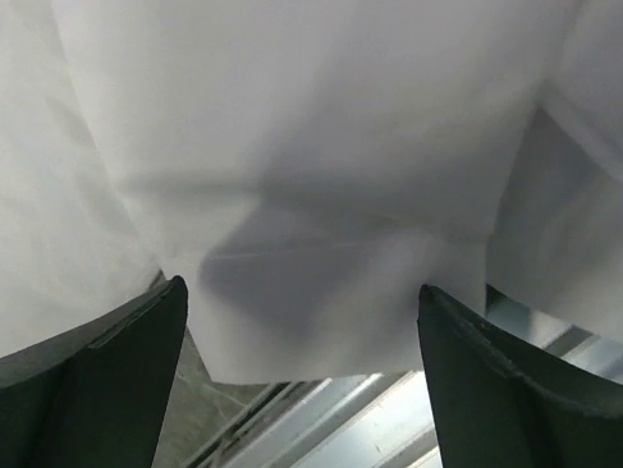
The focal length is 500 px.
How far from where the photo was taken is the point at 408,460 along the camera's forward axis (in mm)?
181

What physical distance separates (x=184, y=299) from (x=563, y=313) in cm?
11.1

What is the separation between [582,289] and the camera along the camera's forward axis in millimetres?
137

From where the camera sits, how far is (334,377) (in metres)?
0.172

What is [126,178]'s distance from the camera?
15.9 centimetres

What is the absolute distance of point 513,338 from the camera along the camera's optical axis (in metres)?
0.101

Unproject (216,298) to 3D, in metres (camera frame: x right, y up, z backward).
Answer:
(-0.032, -0.022, -0.168)

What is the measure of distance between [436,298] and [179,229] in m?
0.083

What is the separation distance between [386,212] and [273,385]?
0.080 meters

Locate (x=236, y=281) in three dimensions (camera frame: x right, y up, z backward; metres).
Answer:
(-0.025, -0.016, -0.164)

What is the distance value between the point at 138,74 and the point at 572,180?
0.124 m

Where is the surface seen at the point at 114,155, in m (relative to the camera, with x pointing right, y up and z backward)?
(-0.062, 0.025, -0.159)

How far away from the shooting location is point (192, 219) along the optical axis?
6.26 inches

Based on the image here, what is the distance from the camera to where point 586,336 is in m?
0.152

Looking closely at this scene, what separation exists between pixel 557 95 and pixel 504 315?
6.8 cm

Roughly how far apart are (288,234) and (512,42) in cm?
8.1

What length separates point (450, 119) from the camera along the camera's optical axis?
0.131m

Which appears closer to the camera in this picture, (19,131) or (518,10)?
(518,10)

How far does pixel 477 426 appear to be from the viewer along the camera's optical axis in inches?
3.68

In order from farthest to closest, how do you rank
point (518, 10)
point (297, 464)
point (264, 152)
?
point (297, 464)
point (264, 152)
point (518, 10)

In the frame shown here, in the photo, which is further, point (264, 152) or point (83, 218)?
point (83, 218)

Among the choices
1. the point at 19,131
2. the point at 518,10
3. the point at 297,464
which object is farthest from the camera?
the point at 297,464
